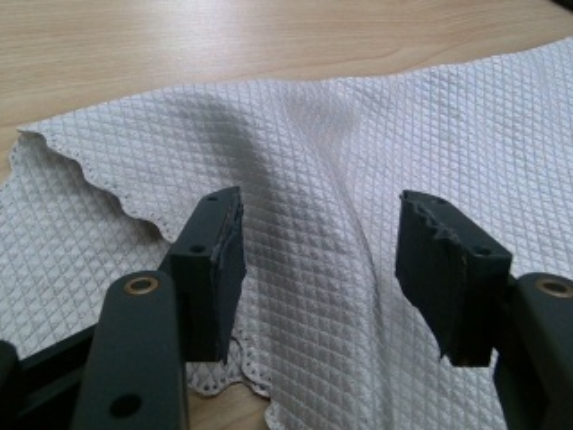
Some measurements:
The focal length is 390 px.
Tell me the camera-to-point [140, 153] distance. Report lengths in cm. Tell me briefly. Estimated at 11.3 cm.
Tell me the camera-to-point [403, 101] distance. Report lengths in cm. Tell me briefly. Estimated at 15.2 cm.
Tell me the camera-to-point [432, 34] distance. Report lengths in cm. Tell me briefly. Estimated at 18.2 cm.
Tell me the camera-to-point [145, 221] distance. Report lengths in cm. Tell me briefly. Estimated at 10.9 cm.
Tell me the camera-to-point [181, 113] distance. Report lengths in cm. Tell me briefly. Estimated at 11.4 cm.
